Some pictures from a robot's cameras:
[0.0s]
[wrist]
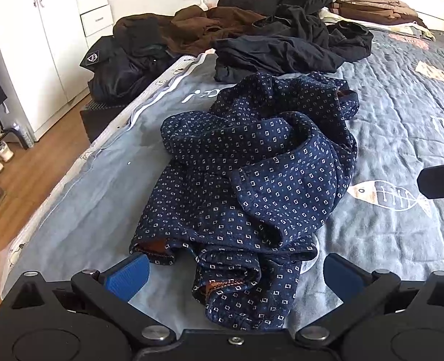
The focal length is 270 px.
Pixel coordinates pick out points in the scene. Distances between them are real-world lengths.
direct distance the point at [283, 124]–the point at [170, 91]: 0.399 metres.
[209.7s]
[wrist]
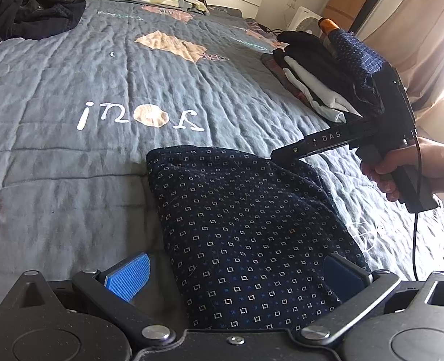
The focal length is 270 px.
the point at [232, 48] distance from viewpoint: 0.876 metres.
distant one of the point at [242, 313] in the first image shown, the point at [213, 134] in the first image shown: The point at [213, 134] in the first image shown.
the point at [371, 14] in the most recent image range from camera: 1.460 metres.
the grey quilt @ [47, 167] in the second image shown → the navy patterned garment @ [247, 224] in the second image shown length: 0.227 metres.
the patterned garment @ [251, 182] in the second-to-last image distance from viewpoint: 0.284 metres.
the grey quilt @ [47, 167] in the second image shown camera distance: 0.257 metres.
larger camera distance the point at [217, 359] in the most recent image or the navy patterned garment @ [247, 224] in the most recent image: The navy patterned garment @ [247, 224] in the most recent image.
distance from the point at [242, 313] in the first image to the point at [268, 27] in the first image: 0.777 metres.
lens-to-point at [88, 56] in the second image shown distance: 0.473 metres.
